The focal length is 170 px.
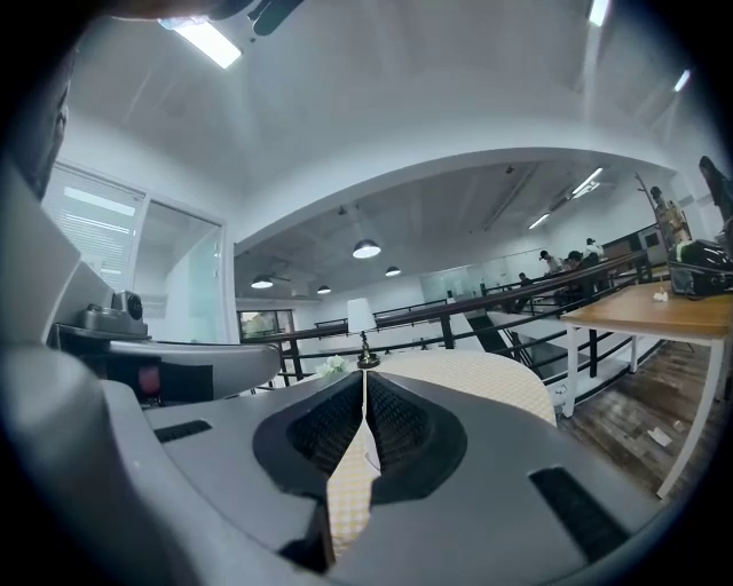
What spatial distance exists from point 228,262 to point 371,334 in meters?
4.809

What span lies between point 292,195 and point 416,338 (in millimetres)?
5175

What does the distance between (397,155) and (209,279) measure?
2.158 metres

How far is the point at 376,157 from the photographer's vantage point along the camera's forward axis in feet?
4.209

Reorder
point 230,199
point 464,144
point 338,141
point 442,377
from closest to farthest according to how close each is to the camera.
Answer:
point 442,377
point 464,144
point 338,141
point 230,199

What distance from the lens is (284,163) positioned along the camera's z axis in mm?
1654

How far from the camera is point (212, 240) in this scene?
4.926 feet

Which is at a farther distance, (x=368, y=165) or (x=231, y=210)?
(x=231, y=210)

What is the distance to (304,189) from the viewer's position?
1.491m

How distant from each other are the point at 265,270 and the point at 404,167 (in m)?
4.696

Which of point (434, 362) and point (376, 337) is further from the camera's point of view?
point (376, 337)

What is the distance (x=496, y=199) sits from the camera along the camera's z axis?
11.324 ft

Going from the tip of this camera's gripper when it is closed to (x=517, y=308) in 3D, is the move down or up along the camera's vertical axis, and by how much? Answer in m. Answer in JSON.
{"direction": "down", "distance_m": 0.405}

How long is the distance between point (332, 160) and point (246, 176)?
4.733 ft

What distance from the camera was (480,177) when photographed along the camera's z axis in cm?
277.6

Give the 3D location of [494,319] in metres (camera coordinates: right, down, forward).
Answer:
(3.746, 0.829, 4.323)

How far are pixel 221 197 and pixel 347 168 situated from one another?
1610mm

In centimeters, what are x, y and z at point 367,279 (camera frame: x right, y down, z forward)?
(6.1, -38.9, 577.3)

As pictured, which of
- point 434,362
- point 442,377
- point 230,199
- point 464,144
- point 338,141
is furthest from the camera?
point 230,199

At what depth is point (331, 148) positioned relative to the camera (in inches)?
57.55

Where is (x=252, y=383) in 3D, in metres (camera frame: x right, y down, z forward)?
(-0.066, 0.054, 0.083)

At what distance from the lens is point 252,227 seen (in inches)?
65.90

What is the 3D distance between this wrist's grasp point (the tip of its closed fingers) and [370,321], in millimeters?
784

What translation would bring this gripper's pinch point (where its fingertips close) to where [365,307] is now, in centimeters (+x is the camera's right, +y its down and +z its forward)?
(1.1, 3.0, 79.2)

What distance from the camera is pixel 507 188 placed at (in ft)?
9.811

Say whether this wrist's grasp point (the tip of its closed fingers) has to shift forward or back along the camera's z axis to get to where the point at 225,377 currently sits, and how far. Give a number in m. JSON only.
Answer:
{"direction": "back", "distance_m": 0.037}
